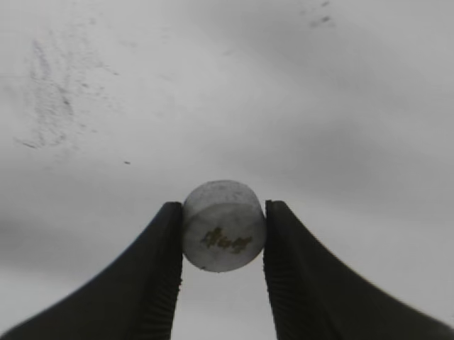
* **width across the cap near (223, 225):** 26 millimetres
